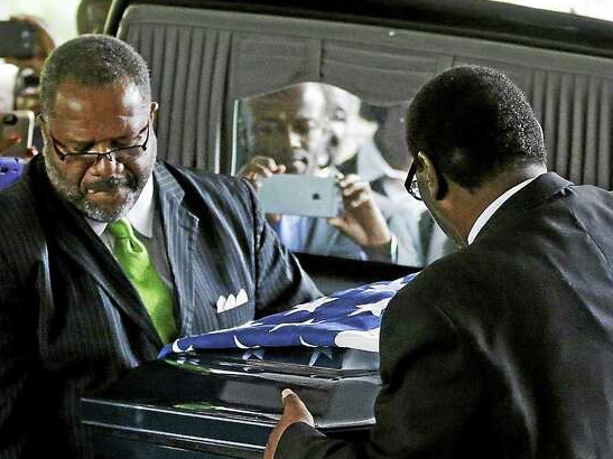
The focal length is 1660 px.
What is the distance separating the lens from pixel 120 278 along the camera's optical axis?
2.79 meters

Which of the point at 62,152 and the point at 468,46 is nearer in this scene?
the point at 62,152

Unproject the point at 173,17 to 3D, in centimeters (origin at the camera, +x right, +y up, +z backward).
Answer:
(-29, 47, -366)

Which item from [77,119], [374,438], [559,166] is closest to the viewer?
[374,438]

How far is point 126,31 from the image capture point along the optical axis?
3.65 meters

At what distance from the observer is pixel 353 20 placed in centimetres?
364

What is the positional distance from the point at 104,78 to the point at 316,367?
591mm

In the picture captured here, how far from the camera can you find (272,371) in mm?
2628

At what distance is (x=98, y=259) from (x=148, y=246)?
0.18 meters

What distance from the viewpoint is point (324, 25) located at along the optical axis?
3634mm

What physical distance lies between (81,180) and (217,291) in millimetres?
394

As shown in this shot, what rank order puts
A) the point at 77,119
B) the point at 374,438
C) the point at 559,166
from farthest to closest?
the point at 559,166, the point at 77,119, the point at 374,438

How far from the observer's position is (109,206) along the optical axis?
2766 mm

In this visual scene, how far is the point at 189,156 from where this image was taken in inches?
145

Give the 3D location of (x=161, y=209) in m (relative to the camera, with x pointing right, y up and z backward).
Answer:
(-0.26, 0.04, -2.96)

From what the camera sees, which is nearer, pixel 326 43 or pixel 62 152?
pixel 62 152

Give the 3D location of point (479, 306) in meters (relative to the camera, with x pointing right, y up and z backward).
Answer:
(0.23, -0.10, -2.19)

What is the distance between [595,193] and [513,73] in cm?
115

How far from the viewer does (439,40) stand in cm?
359

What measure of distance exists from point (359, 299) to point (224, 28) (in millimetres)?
951

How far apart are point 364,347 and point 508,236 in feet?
1.48

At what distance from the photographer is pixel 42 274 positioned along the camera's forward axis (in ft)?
8.94
